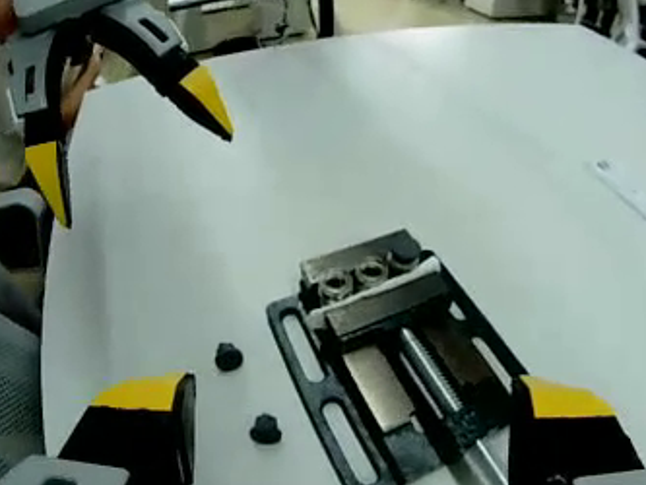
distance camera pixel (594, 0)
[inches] 105.9
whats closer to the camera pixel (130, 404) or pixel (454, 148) pixel (130, 404)
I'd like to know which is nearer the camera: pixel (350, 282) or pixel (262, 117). pixel (350, 282)
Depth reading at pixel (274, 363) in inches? 10.6
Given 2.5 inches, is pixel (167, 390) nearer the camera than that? nope
